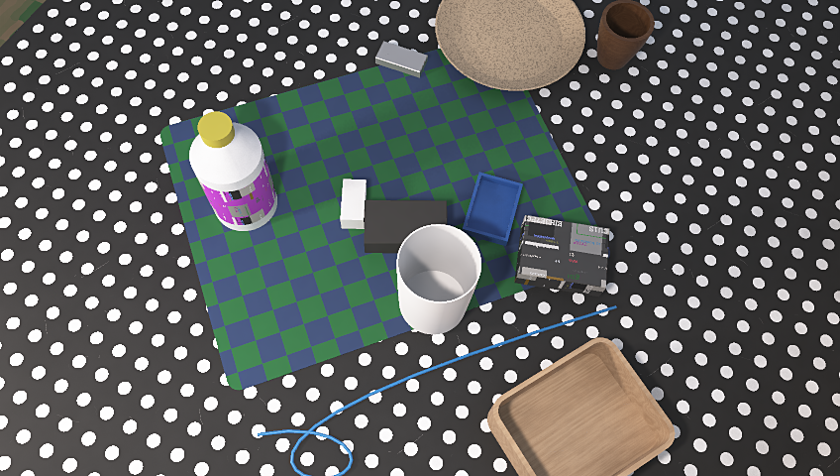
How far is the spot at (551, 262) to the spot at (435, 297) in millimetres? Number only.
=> 122
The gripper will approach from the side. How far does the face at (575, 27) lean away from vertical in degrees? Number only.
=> 59
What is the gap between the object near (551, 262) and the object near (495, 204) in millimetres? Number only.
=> 10
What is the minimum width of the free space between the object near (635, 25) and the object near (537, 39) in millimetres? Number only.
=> 14
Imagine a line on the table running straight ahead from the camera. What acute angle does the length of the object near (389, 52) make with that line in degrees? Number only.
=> 74
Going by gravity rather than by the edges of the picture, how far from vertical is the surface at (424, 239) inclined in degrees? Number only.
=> 1
